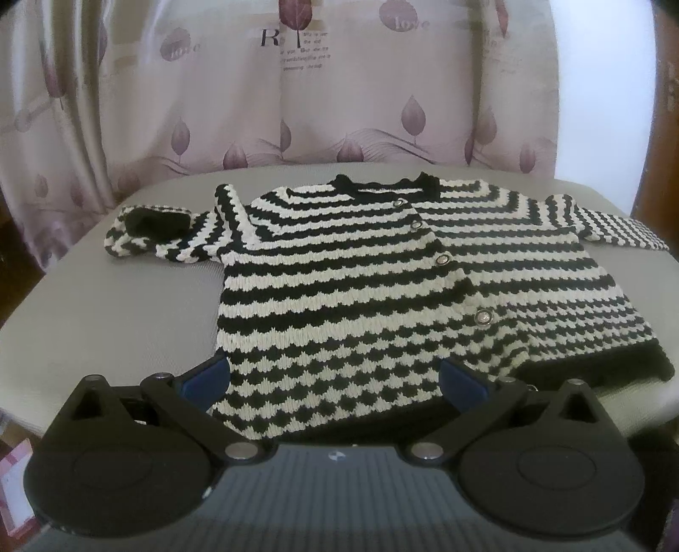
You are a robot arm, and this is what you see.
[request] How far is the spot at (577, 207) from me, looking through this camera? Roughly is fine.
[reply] 48 centimeters
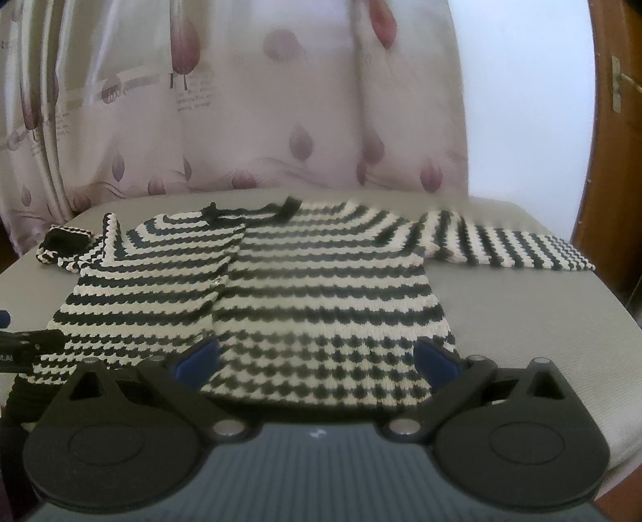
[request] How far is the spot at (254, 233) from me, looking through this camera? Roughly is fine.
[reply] 46 centimeters
